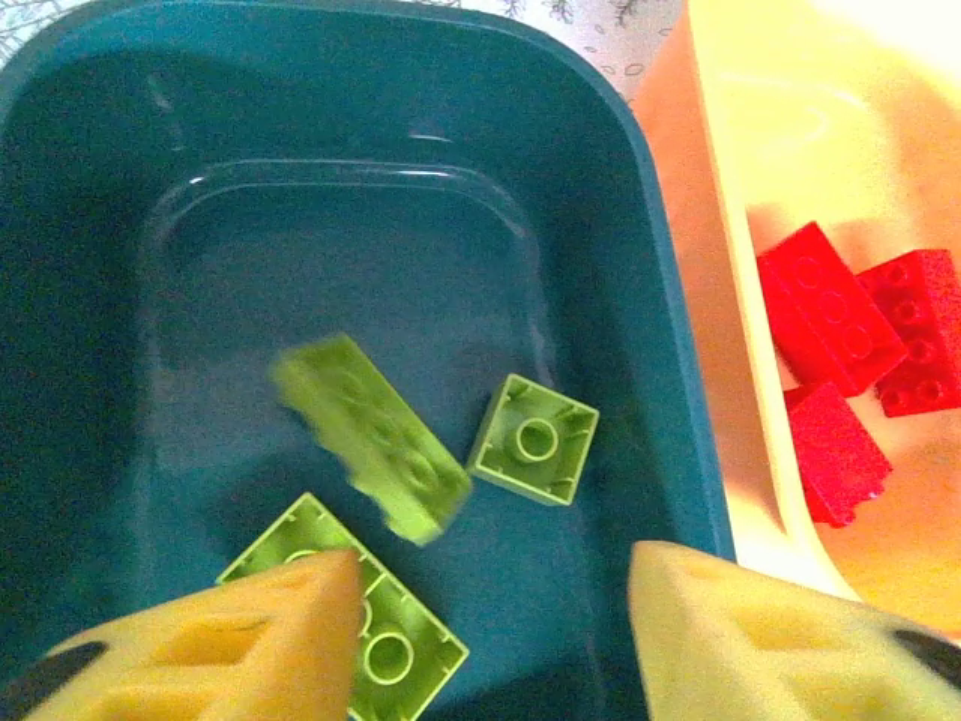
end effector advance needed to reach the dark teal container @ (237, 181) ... 13.2 cm
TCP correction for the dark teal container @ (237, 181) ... left 8.5 cm / up 4.1 cm
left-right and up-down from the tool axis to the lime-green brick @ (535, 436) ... right 1.3 cm / down 2.9 cm
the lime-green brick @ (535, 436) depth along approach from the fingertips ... 8.4 cm
